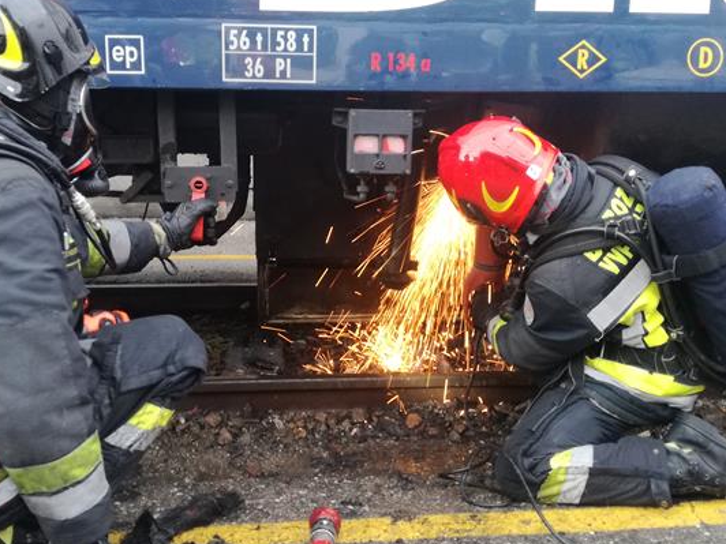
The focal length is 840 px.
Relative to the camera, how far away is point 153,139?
3.16m

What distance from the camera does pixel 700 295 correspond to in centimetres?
295

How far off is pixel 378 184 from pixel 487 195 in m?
0.66

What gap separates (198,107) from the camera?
3.14 m

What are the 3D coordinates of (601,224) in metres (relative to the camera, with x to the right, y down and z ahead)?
(0.84, -0.17, 2.99)

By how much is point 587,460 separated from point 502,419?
75 cm

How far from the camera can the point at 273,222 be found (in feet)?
13.3

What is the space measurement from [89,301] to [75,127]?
8.06 feet

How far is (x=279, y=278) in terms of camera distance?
4.26 m

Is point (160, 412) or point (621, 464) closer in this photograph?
point (160, 412)

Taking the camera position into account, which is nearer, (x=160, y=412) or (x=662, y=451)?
(x=160, y=412)

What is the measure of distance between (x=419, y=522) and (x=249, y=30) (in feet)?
5.71

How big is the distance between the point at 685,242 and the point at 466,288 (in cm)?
124

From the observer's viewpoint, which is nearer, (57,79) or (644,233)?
(57,79)

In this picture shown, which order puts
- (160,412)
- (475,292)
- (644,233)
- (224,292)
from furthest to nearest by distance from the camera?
(224,292) → (475,292) → (644,233) → (160,412)

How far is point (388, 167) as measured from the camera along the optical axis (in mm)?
2979

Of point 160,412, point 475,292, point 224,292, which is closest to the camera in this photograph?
point 160,412

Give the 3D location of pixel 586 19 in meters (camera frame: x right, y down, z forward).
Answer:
(0.72, -0.82, 2.75)

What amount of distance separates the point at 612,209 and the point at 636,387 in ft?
2.23

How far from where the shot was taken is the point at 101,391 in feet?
7.75

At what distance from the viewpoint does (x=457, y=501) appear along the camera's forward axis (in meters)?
3.05

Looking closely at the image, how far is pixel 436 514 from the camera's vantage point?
9.66 ft

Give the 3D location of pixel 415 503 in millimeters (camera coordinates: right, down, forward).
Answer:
(187, 832, 3016)
